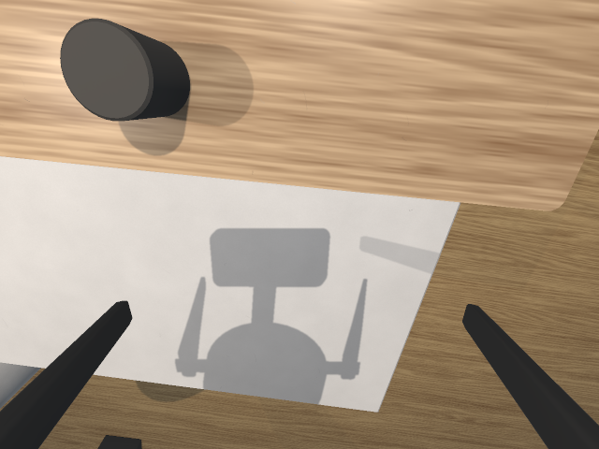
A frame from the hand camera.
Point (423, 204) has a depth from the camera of 178 millimeters.
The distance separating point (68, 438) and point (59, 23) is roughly 2480 millimeters.
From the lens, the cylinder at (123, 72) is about 115 millimeters away.
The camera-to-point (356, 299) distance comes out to 206 millimeters.
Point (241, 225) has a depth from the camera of 186 millimeters.
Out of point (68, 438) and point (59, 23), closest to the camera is point (59, 23).
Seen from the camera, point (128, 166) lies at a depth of 172 millimeters.
